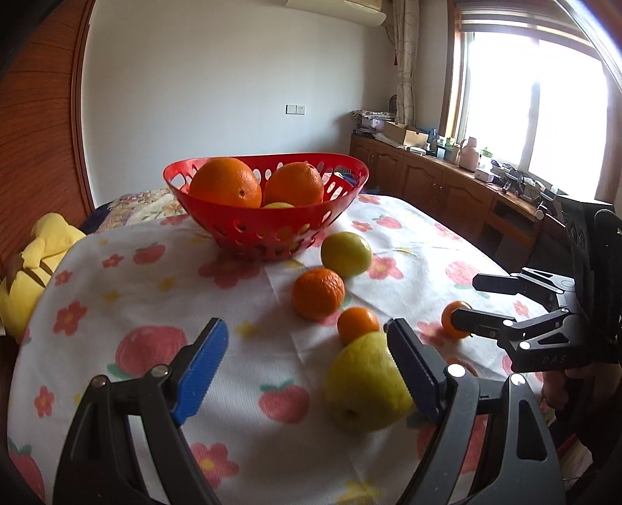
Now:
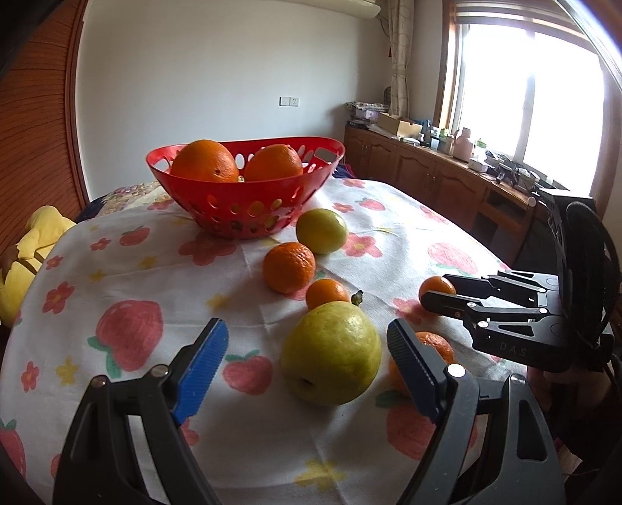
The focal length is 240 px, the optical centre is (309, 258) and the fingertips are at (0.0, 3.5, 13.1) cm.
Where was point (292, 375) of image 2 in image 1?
[336, 407]
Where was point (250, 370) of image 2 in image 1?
[286, 399]
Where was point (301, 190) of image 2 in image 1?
[329, 215]
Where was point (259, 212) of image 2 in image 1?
[286, 236]
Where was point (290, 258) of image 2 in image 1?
[322, 286]
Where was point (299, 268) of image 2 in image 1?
[331, 297]
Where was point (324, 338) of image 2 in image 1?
[371, 373]
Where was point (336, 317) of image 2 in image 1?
[379, 351]
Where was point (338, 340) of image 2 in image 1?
[385, 374]
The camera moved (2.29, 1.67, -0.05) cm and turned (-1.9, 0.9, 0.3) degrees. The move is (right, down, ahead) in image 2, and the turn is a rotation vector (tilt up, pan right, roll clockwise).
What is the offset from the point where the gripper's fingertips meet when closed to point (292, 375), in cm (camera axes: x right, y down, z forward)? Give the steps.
Match in image 1: (336, 407)
Lens distortion: too large to triangulate
Depth ≈ 11.5 cm
Right of the camera ≈ -0.9 cm
Down from the camera ≈ 6.2 cm
Offset = (right, down, depth) − fingertips = (-0.9, 6.2, 11.5) − (0.0, 3.5, 13.1) = (-0.9, 2.7, -1.6) cm
Between the fingers? no
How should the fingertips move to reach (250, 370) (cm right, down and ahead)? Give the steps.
Match in image 1: (286, 399)
Lens distortion: too large to triangulate
Depth ≈ 14.7 cm
Right of the camera ≈ -4.0 cm
Down from the camera ≈ 7.6 cm
Offset = (right, down, depth) − fingertips = (-4.0, 7.6, 14.7) − (0.0, 3.5, 13.1) = (-4.0, 4.1, 1.6) cm
Between the fingers? no
